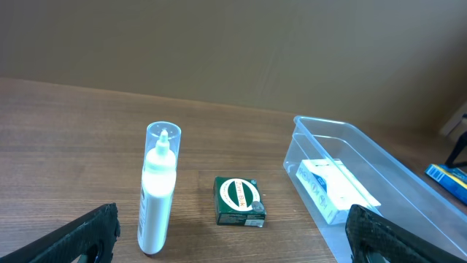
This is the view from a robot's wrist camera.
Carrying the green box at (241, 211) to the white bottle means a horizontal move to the left in the frame.
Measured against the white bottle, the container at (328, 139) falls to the right in the image.
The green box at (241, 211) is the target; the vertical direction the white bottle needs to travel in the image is down.
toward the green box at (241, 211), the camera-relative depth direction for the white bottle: farther
